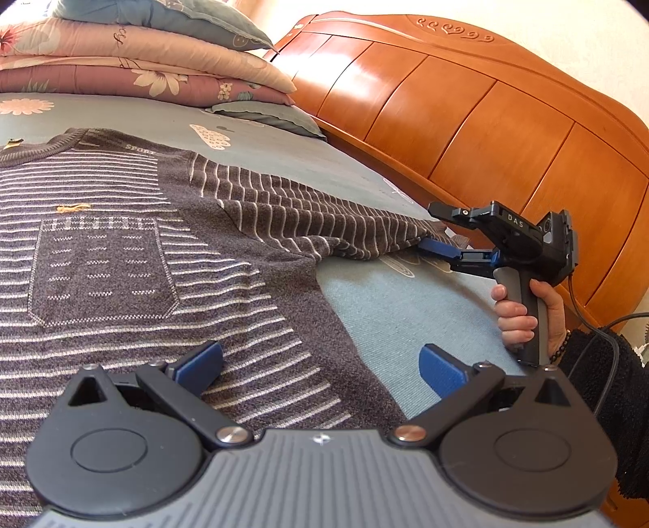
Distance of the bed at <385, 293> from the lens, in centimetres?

about 27.9 centimetres

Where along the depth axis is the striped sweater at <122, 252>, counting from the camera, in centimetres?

about 16.2 centimetres

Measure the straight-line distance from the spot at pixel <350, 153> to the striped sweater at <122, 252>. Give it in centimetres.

about 86.5 centimetres

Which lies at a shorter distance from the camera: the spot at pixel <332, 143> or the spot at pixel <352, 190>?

the spot at pixel <352, 190>

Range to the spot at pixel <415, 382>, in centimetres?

about 19.5 centimetres

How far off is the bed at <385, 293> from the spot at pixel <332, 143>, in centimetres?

about 83.0 centimetres

